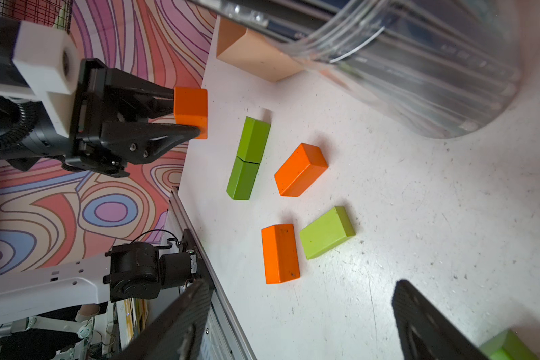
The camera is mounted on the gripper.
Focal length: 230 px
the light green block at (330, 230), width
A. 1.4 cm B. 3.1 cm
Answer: B.
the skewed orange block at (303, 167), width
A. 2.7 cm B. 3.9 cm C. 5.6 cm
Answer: B.
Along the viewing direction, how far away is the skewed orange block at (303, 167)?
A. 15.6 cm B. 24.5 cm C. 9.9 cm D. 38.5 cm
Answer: B.
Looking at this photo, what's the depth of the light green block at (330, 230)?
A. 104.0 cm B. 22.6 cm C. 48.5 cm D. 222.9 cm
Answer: B.
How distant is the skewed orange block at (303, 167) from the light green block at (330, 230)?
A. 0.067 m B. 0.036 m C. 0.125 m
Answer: A.
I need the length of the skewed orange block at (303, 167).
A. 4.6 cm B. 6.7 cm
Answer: B.
